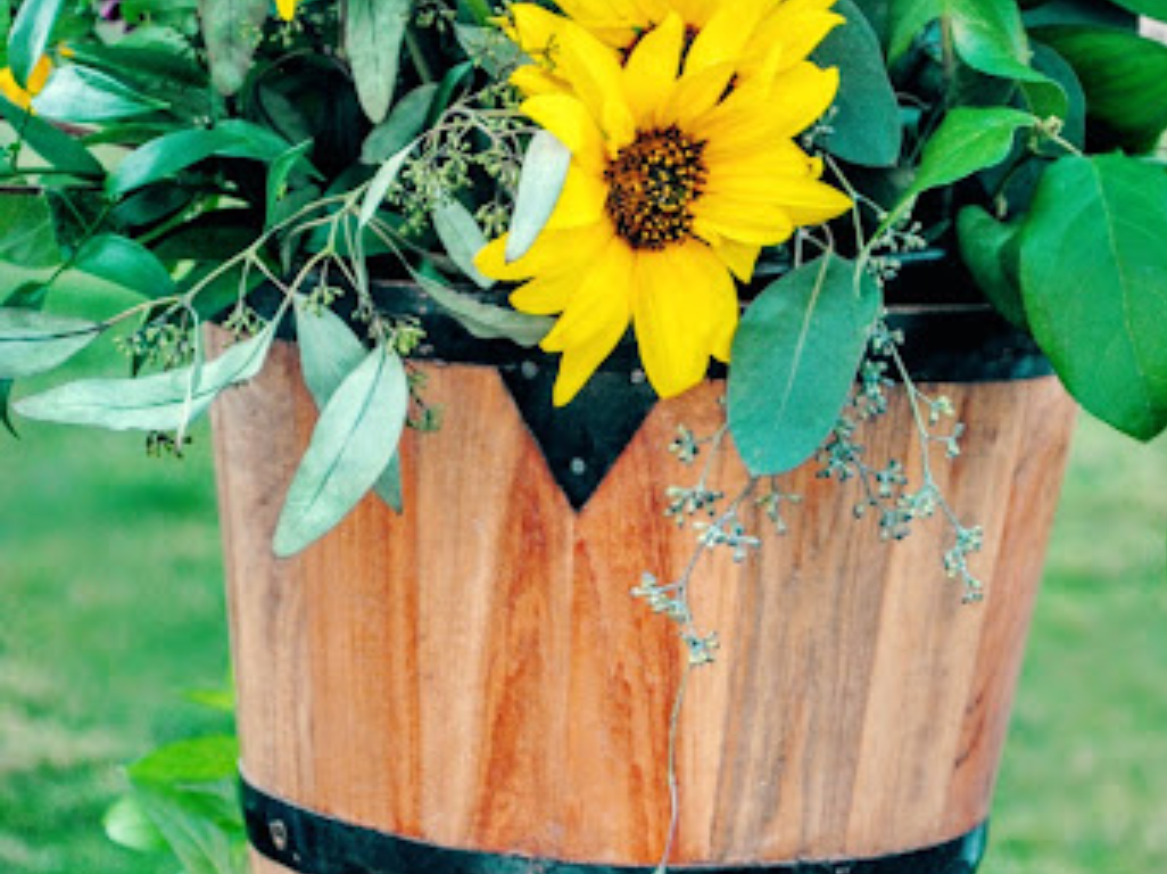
Distance, the green leaf at pixel [1117, 288] to the wooden barrel planter at pixel [564, 810]? Write numbers in words.
Answer:
twenty-seven centimetres
Is it more than 60 centimetres from the camera to the wooden barrel planter? True or false?
Answer:
true
Under 200 centimetres from the camera, point [789, 22]? True or false?
Answer:
true
